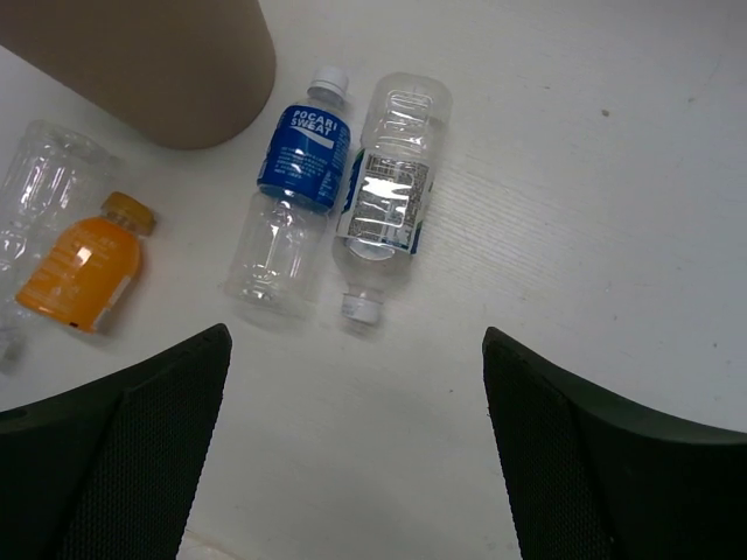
Q: Suppose you drive the end effector forward by 0.4 metres. Would you still come up short of the blue-label bottle at [301, 158]?
A: No
Q: Sideways adjustment for the pale-label bottle at [385, 198]? [m] Use a full sentence.
A: Centering the tool tip on the pale-label bottle at [385, 198] calls for a sideways translation of 0.014 metres right.
Q: lateral delta fingertips to the blue-label bottle at [301, 158]
[m] Use a full sentence.
A: The left/right displacement of the blue-label bottle at [301, 158] relative to the tool tip is 0.051 metres left.
Q: How far forward must the end effector still travel before its fingertips come level with the pale-label bottle at [385, 198]? [m] Use a full sentence.
A: Along the gripper's pointing direction, the pale-label bottle at [385, 198] lies ahead of the fingertips by 0.186 metres.
